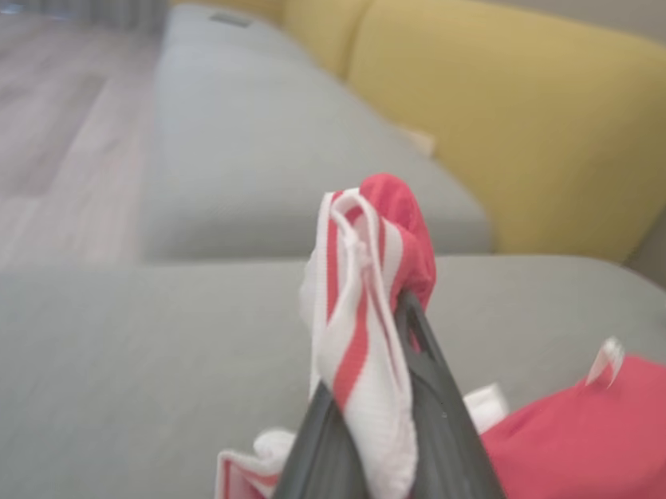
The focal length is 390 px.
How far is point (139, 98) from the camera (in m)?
1.651
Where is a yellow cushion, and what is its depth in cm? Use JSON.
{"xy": [562, 107], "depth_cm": 64.5}
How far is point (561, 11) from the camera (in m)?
1.006
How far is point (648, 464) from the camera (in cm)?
22.8
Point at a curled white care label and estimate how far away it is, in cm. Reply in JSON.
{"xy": [612, 356], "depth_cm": 29.8}
